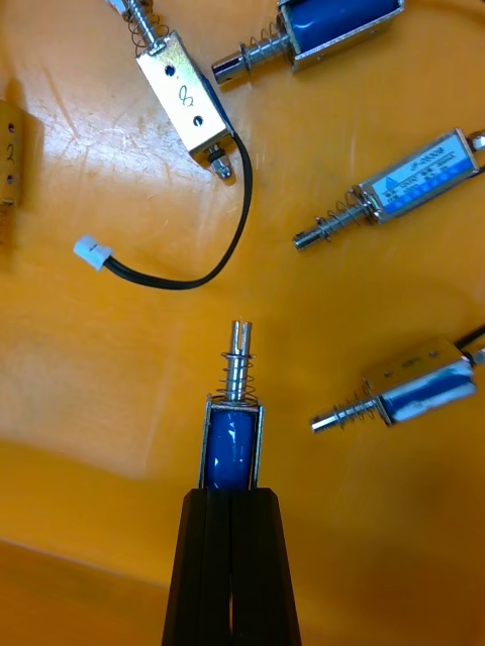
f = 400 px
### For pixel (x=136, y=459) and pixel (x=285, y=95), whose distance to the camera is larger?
pixel (x=136, y=459)

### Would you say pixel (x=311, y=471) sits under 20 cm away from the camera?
yes

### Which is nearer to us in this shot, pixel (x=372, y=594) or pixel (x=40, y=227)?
pixel (x=40, y=227)

